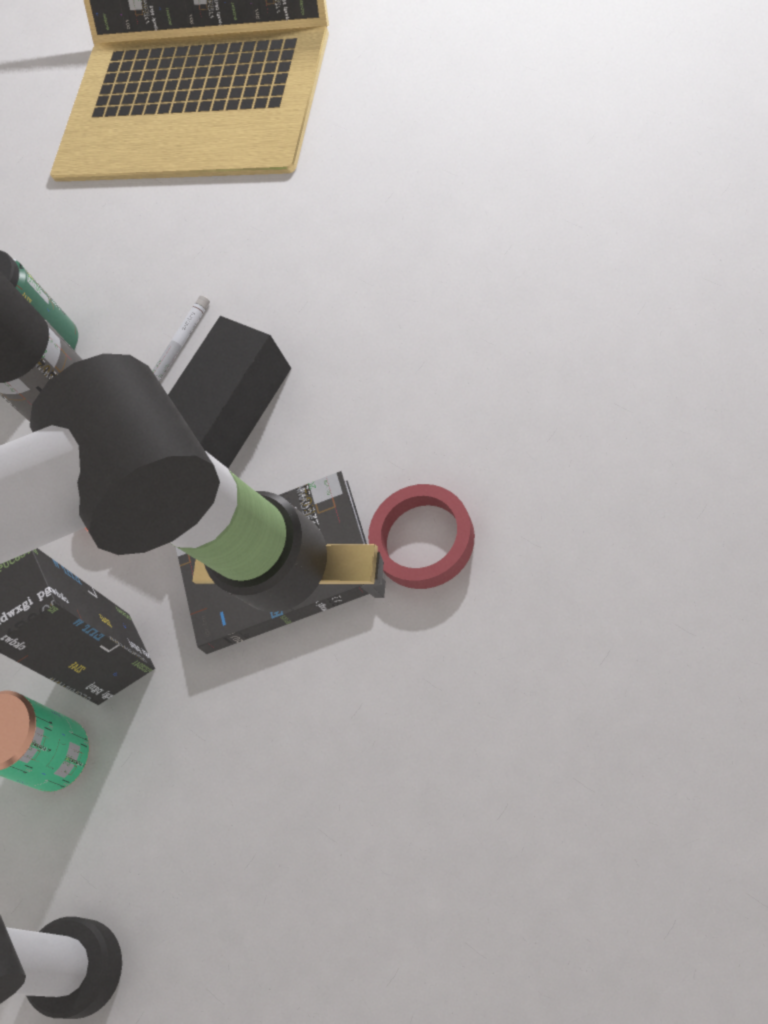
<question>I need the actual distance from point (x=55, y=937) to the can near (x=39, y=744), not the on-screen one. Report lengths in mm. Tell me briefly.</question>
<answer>About 168 millimeters, straight-line.</answer>
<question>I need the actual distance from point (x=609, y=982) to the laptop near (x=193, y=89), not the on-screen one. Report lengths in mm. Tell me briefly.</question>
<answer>About 1141 millimeters, straight-line.</answer>
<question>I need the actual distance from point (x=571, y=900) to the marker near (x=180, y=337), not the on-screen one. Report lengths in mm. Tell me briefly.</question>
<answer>About 733 millimeters, straight-line.</answer>
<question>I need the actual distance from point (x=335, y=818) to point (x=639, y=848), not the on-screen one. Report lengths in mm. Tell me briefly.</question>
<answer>About 270 millimeters, straight-line.</answer>
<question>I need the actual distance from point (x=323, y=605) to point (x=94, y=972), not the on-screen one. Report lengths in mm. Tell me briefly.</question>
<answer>About 385 millimeters, straight-line.</answer>
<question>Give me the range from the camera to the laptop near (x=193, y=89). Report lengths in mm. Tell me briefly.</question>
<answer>Estimated at 1451 millimeters.</answer>
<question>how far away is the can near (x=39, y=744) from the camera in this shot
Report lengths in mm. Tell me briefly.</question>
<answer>Roughly 1039 millimeters from the viewpoint.</answer>
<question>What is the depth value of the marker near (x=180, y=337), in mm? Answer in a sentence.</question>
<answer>It's 1292 millimeters away.</answer>
